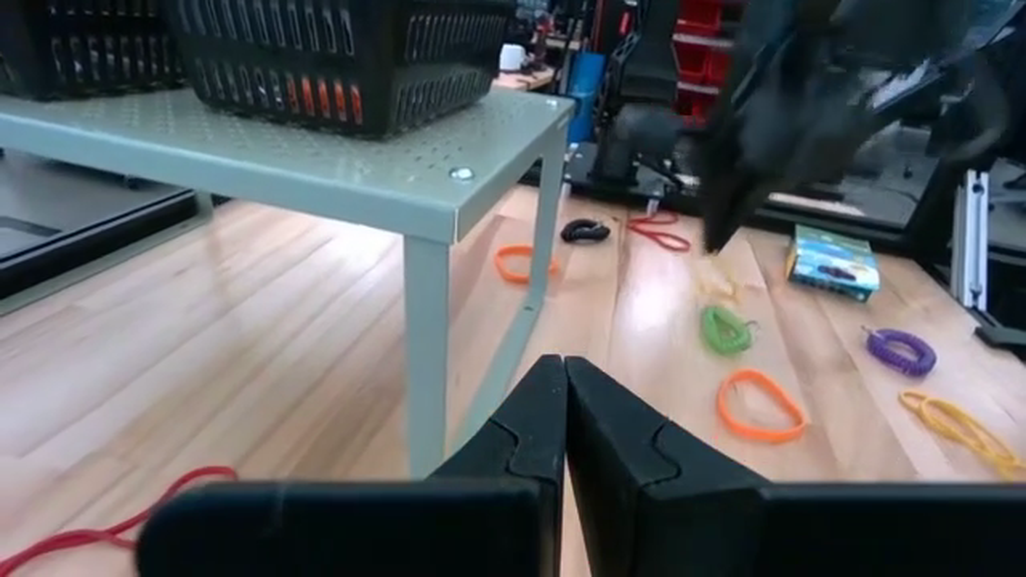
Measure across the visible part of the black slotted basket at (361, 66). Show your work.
Real size ≈ 15.6 cm
Edges: (186, 68), (497, 68)
Size in pixels = 497 − 186 = 311 px
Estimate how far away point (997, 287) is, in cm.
58.1
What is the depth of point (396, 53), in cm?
18.9
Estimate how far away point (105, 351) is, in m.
0.309
